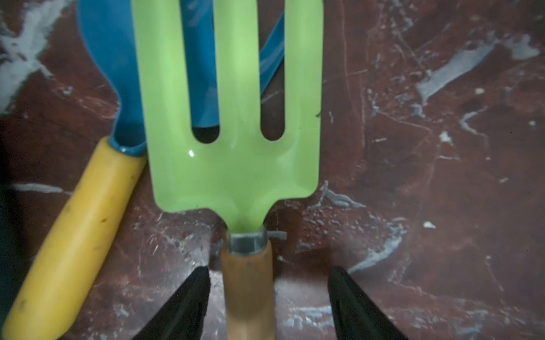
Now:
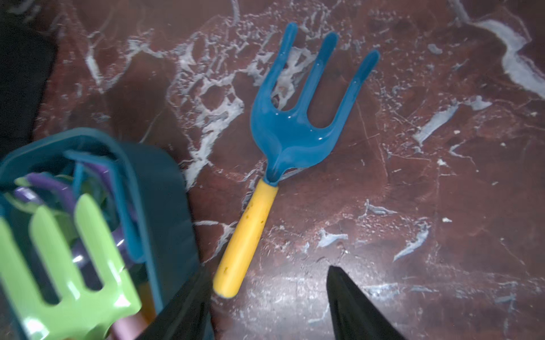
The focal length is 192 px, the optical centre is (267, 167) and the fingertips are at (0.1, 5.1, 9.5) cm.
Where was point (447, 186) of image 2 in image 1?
[443, 176]
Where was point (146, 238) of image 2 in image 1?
out of view
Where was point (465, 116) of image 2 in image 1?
[498, 67]
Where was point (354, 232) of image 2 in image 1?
[298, 230]
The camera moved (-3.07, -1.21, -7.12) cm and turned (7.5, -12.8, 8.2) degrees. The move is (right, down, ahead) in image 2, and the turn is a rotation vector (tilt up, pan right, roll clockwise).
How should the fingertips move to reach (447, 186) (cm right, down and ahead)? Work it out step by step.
In image 1: (443, 176)
Lens distortion: small
Corrected for the turn = (443, 176) rotated by (-7.5, 12.8, -8.2) degrees = (548, 171)
Disparity in x = 548 - 447 = 101 px
Pixels from centre = 548 - 267 = 281 px
Depth = (focal length * move right - pixels from centre * move ahead) / disparity = (192 * (-3.07) - 281 * (-7.12)) / 101 = (-589.44 - (-2000.72)) / 101 = 1411.28 / 101 = 14.0 cm
Right of the camera = (x - centre x) * depth / focal length = (447 - 267) * 14.0 / 192 = 13.1 cm
Down from the camera = (y - centre y) * depth / focal length = (186 - 167) * 14.0 / 192 = 1.4 cm
From the fingertips = (right, down, depth) - fingertips = (13.1, 1.4, 14.0) - (0.1, 5.1, 9.5) = (13.0, -3.7, 4.5) cm
Between the fingers? no
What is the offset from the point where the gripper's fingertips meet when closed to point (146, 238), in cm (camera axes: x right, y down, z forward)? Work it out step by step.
In image 1: out of view, so can't triangulate
Depth ~ 12.9 cm
Right of the camera ~ -8.2 cm
Down from the camera ~ 4.5 cm
From the fingertips = (right, down, depth) - fingertips = (-8.2, 4.5, 12.9) - (0.1, 5.1, 9.5) = (-8.3, -0.6, 3.4) cm
Between the fingers? no
